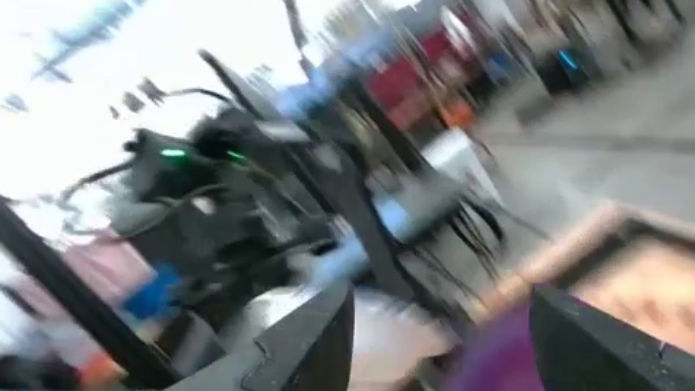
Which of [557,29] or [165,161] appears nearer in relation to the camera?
[165,161]

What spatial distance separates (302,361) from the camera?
7.0 centimetres

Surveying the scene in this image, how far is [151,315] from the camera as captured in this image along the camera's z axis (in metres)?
2.749

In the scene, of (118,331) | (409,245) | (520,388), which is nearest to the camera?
(520,388)

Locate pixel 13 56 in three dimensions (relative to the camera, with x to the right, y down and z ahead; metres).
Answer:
(-2.174, -0.907, 3.375)

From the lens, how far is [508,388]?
32.7 cm

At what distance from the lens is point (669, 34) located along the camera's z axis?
4.570 meters

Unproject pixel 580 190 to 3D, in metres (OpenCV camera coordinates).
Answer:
(1.593, -0.036, 3.073)

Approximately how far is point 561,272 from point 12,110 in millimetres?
3847

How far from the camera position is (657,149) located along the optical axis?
287.1 cm

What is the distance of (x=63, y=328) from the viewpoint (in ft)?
7.596

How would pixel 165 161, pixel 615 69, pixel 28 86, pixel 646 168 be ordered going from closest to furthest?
pixel 165 161 → pixel 646 168 → pixel 28 86 → pixel 615 69

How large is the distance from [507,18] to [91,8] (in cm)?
413.3

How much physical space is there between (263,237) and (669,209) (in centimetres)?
247.1

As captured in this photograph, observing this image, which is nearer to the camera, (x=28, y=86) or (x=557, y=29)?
(x=28, y=86)

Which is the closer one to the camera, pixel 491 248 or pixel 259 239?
pixel 259 239

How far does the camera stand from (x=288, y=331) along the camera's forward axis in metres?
0.079

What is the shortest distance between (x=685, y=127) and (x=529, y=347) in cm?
331.1

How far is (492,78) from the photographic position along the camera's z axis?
17.924 feet

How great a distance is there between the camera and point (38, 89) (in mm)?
3505

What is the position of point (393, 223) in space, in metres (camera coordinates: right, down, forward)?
(0.117, 0.072, 1.168)

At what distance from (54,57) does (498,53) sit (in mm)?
4288
